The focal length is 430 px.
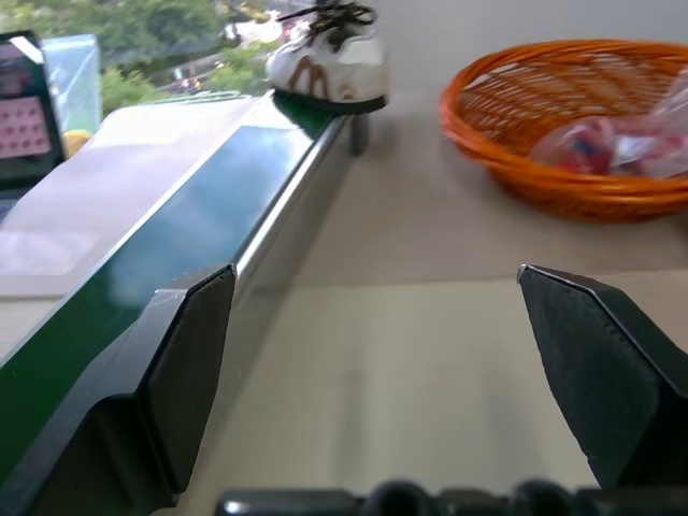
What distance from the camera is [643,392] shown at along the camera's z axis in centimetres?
6.3

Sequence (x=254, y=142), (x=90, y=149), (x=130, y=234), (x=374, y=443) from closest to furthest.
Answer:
(x=374, y=443), (x=130, y=234), (x=254, y=142), (x=90, y=149)

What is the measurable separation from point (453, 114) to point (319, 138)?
0.371 feet

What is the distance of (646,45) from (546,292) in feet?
1.385

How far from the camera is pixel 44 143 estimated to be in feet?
2.025

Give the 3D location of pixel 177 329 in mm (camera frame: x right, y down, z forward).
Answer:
(-27, 12, 70)

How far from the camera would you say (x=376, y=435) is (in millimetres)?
210

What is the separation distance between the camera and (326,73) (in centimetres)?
38.1

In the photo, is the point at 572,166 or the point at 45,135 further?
the point at 45,135

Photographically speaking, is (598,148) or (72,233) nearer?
(598,148)

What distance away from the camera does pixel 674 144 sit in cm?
26.2

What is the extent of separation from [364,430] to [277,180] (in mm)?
184

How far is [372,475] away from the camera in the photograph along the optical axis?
194 mm

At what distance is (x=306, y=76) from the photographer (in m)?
0.396

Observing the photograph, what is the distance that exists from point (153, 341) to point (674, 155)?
12.40 inches

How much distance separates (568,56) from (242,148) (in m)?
0.324

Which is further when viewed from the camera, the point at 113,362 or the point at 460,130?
the point at 460,130

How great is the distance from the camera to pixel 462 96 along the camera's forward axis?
0.387 m

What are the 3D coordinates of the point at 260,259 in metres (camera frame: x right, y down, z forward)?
(-0.050, 0.000, 0.256)

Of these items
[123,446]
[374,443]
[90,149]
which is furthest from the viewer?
[90,149]

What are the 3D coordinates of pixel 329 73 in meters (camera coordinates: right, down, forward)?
(-0.013, -0.167, 0.379)

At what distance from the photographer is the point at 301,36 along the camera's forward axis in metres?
0.397

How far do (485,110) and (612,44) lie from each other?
13.2 centimetres
